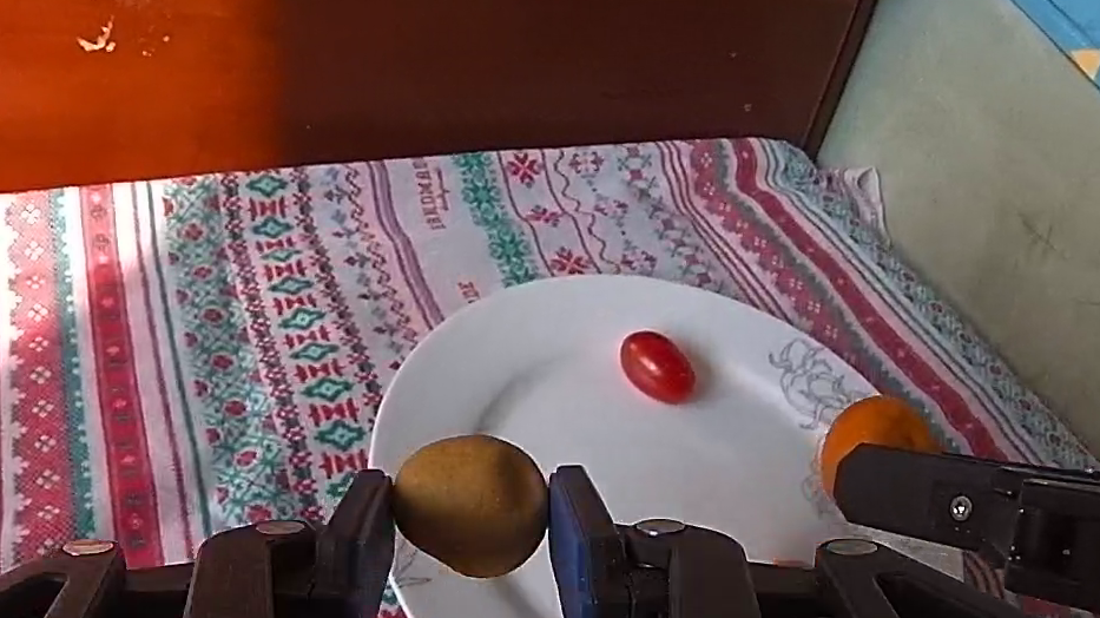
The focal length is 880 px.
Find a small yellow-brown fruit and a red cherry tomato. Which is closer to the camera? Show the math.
Small yellow-brown fruit: at (466, 498), depth ≈ 14.2 cm
Red cherry tomato: at (656, 366), depth ≈ 30.7 cm
Comparison: 14.2 < 30.7
Closer: small yellow-brown fruit
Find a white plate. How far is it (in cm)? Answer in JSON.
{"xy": [525, 366], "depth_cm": 30.9}
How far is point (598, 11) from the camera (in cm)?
37.7
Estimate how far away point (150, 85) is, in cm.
33.4
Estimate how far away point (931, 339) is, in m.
0.365
